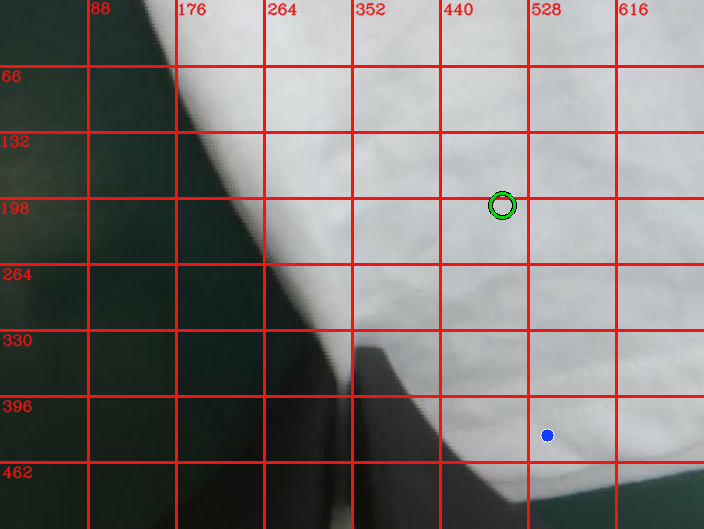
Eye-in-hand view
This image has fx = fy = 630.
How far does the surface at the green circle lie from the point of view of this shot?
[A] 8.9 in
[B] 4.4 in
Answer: [B]
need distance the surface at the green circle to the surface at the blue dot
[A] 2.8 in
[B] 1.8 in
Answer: [B]
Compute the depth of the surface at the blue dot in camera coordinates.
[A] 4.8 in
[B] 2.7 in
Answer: [A]
